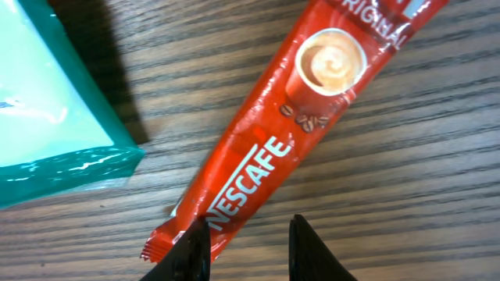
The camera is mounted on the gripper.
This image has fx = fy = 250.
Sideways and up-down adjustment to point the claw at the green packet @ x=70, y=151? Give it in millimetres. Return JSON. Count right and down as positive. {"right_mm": -60, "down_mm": -31}
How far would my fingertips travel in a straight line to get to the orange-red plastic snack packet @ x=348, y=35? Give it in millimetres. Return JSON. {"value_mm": 73}
